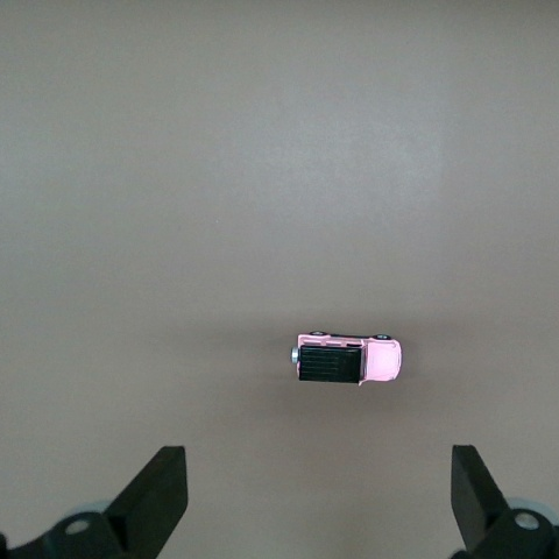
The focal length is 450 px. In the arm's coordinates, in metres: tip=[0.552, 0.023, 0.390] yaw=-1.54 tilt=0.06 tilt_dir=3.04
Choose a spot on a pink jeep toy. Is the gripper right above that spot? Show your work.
Pink jeep toy: at (325, 358)
Going straight down, the gripper lands at: (342, 286)
Gap right in the image ~ -0.021 m
Gap up in the image ~ -0.074 m
Image right, in the arm's axes = (cos(yaw), sin(yaw)) = (cos(-1.54), sin(-1.54)) = (0.031, -1.000)
Image up, in the arm's axes = (-sin(yaw), cos(yaw)) = (1.000, 0.031)
Move = gap right * image right + gap up * image up = -0.021 * (0.031, -1.000) + (-0.074) * (1.000, 0.031) = (-0.075, 0.019) m
Goal = tip + move = (0.552, 0.023) + (-0.075, 0.019) = (0.477, 0.042) m
Distance to move = sqrt((-0.075)**2 + 0.019**2) = 0.077 m
Lined up (within 0.02 m)? 0.077 >= 0.02, so no
